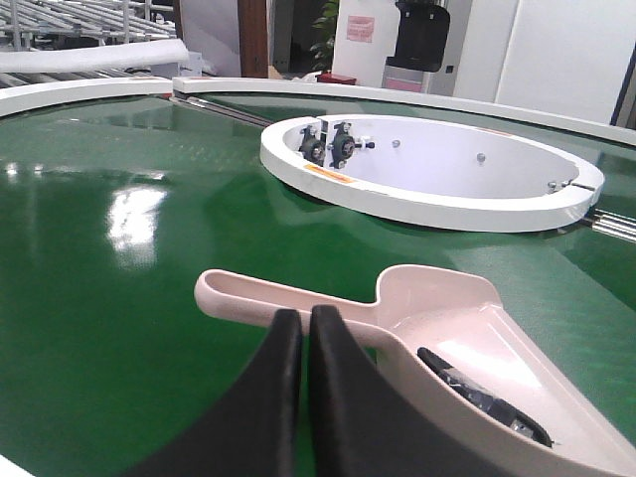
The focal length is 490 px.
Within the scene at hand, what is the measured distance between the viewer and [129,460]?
27.9 centimetres

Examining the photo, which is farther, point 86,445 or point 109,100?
point 109,100

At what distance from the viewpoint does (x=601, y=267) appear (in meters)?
0.586

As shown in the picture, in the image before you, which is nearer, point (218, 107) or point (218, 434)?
point (218, 434)

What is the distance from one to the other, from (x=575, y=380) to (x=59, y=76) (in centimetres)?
164.0

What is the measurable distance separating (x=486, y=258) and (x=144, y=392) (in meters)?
0.406

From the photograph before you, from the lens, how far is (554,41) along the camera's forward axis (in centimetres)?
321.4

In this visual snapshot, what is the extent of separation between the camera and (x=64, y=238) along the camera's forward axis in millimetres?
512

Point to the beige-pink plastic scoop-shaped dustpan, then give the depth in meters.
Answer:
(418,339), 0.409 meters

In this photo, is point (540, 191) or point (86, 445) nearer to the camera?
point (86, 445)

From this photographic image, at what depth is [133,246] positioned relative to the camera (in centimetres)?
51.0

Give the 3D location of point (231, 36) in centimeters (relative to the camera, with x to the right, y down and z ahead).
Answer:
(-28.9, -71.3, 194.8)

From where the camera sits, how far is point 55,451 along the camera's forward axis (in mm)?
277

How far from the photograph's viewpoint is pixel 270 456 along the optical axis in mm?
68

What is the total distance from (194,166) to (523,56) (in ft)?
10.575

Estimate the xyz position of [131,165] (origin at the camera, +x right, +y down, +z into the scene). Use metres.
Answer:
(-0.261, -0.078, 0.748)

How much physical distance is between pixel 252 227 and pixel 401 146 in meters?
0.675

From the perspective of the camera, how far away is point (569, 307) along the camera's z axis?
488 millimetres
